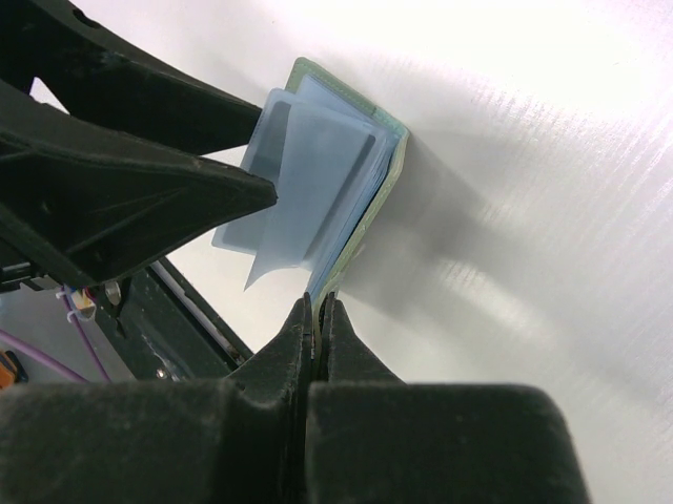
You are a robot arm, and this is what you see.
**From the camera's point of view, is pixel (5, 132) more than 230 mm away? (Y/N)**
N

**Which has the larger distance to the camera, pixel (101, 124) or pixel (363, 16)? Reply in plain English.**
Pixel (363, 16) is deeper.

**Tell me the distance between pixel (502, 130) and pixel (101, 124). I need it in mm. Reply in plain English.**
Estimated: 171 mm.

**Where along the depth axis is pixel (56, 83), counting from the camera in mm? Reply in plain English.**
156 mm or so.

